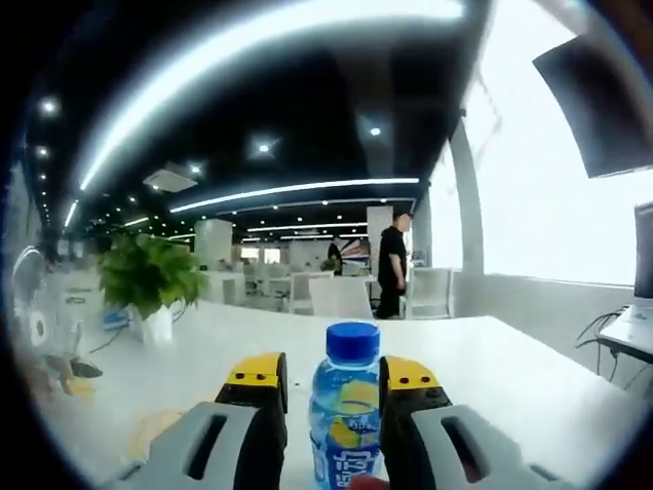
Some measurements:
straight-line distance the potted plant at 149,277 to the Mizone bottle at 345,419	0.564 meters.
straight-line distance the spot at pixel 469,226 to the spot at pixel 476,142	0.951 meters.
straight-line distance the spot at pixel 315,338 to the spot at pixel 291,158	3.194 meters.
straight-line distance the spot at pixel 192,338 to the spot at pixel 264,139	2.890 meters.
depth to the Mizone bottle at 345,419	0.112 meters.
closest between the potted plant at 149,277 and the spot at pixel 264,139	The potted plant at 149,277.
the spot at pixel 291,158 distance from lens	3.324 meters.
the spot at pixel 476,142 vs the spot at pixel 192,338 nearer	The spot at pixel 192,338.
